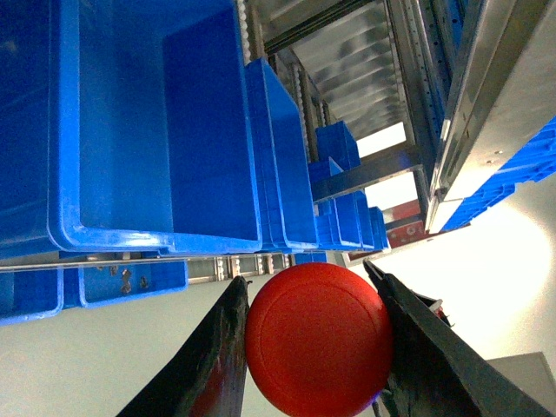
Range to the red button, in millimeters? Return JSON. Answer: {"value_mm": 84}
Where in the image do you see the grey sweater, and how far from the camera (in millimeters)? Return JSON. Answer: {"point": null, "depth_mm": null}
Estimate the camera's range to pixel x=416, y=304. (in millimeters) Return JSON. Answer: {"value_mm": 82}
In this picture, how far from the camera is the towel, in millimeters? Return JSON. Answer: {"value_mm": null}
